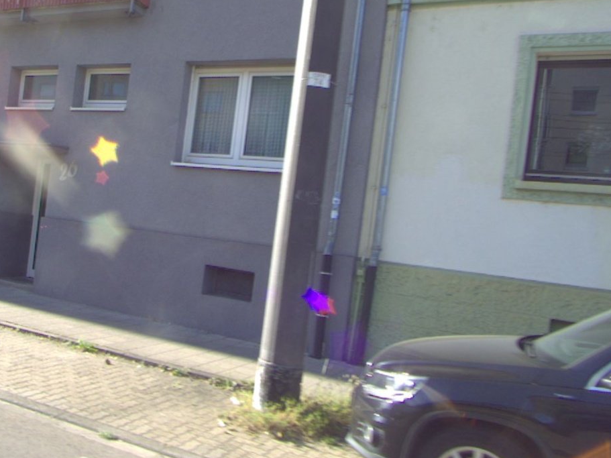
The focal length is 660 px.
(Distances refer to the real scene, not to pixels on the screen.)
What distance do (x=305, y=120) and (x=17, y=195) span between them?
25.5ft

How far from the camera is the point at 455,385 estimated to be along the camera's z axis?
408 cm

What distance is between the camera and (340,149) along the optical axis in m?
8.81

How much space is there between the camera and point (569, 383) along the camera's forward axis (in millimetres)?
3952

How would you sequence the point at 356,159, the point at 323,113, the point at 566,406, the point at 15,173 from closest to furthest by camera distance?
the point at 566,406
the point at 323,113
the point at 356,159
the point at 15,173

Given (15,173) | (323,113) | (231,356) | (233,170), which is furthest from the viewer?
(15,173)

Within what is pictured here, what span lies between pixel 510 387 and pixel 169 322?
6.30m

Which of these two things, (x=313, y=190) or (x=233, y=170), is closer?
(x=313, y=190)

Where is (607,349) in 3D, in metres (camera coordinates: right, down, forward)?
(1.60, 0.63, 3.94)

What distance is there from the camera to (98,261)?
1003 cm

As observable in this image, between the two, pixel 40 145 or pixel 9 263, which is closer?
pixel 40 145

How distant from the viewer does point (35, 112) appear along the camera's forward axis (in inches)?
423

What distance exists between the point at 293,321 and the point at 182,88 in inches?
202

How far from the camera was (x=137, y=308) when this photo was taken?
9.71 meters

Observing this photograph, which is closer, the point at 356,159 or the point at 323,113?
the point at 323,113

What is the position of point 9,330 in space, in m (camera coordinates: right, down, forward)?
(-3.72, 1.24, 7.80)

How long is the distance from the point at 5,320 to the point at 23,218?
13.0 feet

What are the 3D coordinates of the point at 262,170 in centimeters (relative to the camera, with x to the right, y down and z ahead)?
(-64, -80, 948)

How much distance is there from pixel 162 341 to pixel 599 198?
17.2 ft

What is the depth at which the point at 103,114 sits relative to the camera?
33.6ft

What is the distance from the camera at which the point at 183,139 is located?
32.6ft

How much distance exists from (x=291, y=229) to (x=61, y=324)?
434cm

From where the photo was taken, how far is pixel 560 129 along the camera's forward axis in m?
13.1
